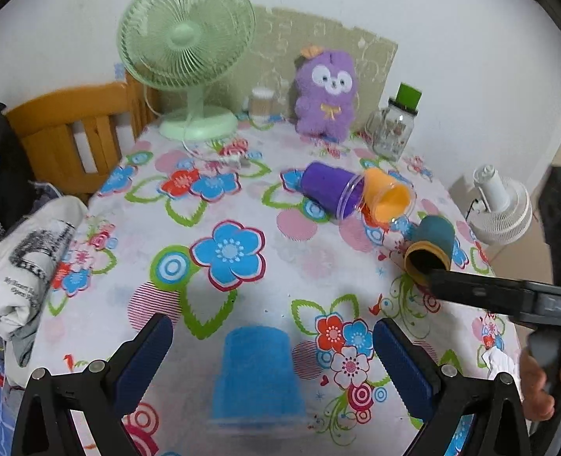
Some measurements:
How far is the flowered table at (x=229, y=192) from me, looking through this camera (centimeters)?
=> From where the picture was taken, the flowered table at (x=229, y=192) is about 33.7 centimeters away.
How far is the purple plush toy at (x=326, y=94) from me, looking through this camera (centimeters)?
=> From where the picture was taken, the purple plush toy at (x=326, y=94) is about 45.1 centimeters away.
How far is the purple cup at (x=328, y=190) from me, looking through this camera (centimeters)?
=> From where the picture was taken, the purple cup at (x=328, y=190) is about 30.7 centimeters away.
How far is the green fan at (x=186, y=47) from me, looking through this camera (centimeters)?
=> From where the picture was taken, the green fan at (x=186, y=47) is about 26.1 centimeters away.
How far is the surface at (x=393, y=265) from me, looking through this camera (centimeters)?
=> From where the picture was taken, the surface at (x=393, y=265) is about 29.5 centimeters away.
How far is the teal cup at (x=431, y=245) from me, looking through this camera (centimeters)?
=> From where the picture was taken, the teal cup at (x=431, y=245) is about 25.5 centimeters away.
